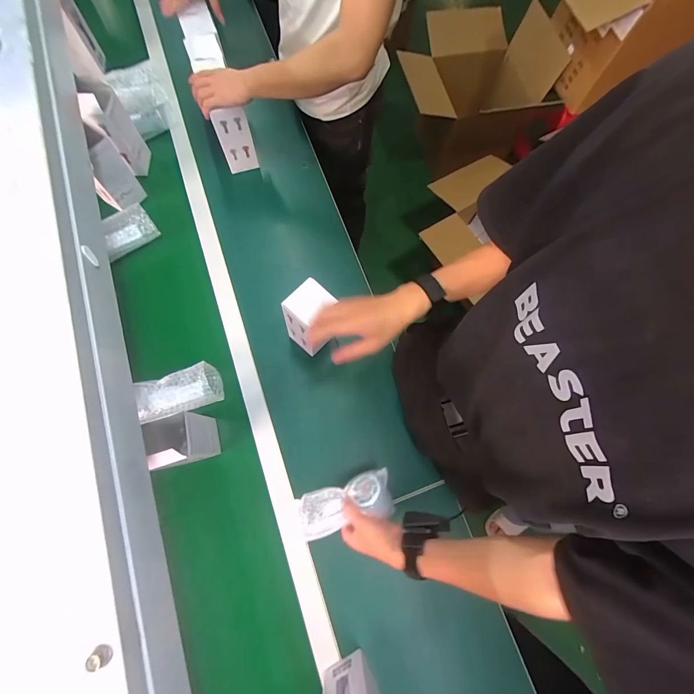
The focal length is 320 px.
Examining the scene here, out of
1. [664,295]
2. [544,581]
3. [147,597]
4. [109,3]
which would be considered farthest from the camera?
[109,3]

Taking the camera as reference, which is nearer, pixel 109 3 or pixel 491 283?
pixel 491 283

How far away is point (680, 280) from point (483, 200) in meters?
0.292

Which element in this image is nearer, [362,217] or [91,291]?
[91,291]

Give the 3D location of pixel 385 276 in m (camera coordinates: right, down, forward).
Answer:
(0.233, -0.426, 1.954)

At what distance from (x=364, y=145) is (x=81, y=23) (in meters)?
0.733

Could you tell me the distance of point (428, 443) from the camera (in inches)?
21.66

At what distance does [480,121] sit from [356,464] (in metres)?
1.611

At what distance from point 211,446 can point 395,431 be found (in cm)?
40.1

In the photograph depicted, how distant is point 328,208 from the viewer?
0.947 m

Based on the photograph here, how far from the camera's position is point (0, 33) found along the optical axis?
27.8 centimetres

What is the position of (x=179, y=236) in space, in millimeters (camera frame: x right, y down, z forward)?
(-398, -262, 768)

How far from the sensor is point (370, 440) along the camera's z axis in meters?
0.767

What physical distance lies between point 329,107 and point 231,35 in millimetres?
429

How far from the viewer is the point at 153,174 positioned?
2.568 ft

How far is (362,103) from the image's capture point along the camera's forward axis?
2.571 ft

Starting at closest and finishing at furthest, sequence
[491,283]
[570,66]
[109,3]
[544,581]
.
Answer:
[544,581] < [491,283] < [109,3] < [570,66]

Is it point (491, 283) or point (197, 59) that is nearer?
point (491, 283)

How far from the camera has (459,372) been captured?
1.334 ft

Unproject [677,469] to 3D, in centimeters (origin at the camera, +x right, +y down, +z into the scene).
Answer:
(19.4, 7.2, 19.0)

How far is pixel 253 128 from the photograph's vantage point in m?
0.909

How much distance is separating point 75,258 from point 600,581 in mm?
501

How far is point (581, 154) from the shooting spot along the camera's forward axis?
260 millimetres
